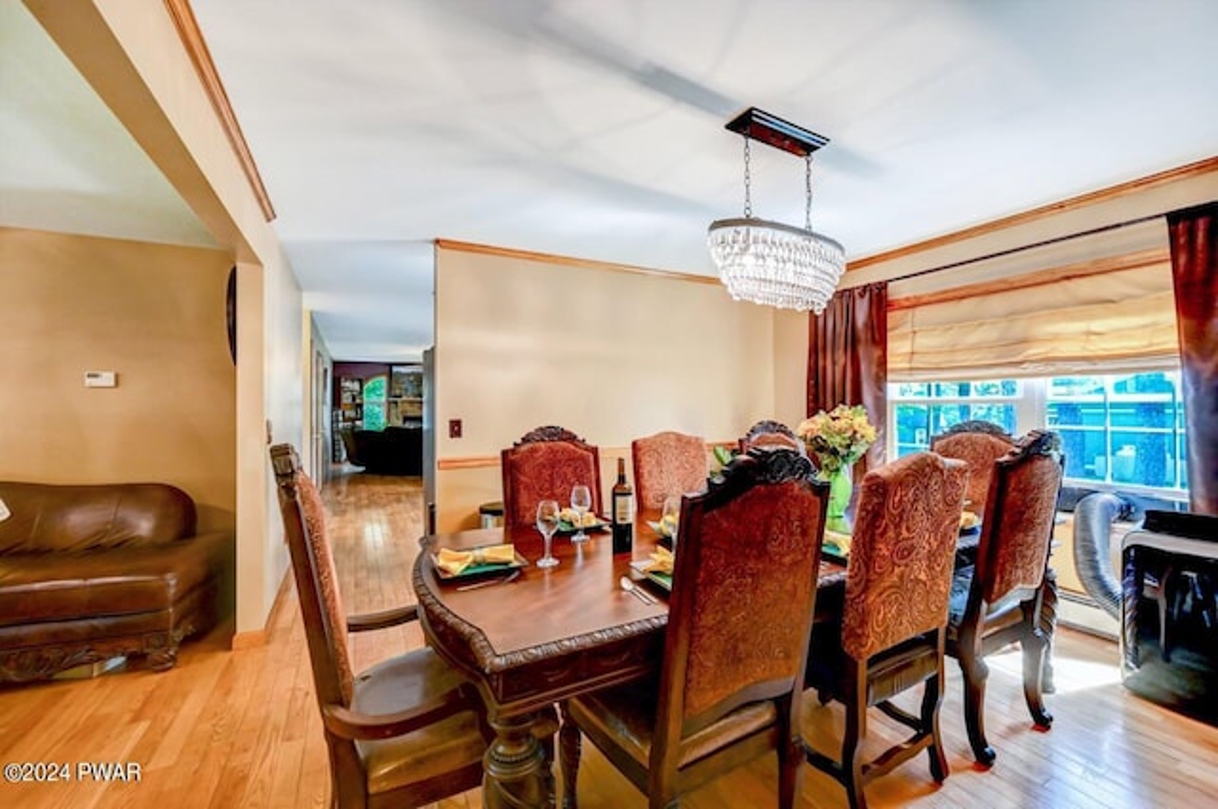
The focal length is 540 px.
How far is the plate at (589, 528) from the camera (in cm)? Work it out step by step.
Opposite edges: (558, 526), (610, 524)
Actual size ~ 21.8 cm
Size in the image = sqrt((610 - 558)**2 + (526 - 524)**2) = 52 px
Distance = focal length * actual size / size in the image = 540 * 21.8 / 52 = 226.4 cm
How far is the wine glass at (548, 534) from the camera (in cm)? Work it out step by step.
Opposite edges: (548, 499), (546, 568)
Actual size ~ 23.1 cm
Size in the image = sqrt((548 - 546)**2 + (568 - 499)**2) = 69 px
Distance = focal length * actual size / size in the image = 540 * 23.1 / 69 = 180.8 cm
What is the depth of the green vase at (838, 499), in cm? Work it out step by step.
Opposite edges: (844, 465), (841, 533)
Actual size ~ 29.1 cm
Size in the image = sqrt((844 - 841)**2 + (533 - 465)**2) = 68 px
Distance = focal length * actual size / size in the image = 540 * 29.1 / 68 = 231.1 cm
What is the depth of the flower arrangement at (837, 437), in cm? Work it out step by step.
Opposite edges: (808, 455), (870, 420)
Actual size ~ 29.2 cm
Size in the image = sqrt((870 - 808)**2 + (455 - 420)**2) = 71 px
Distance = focal length * actual size / size in the image = 540 * 29.2 / 71 = 222.1 cm
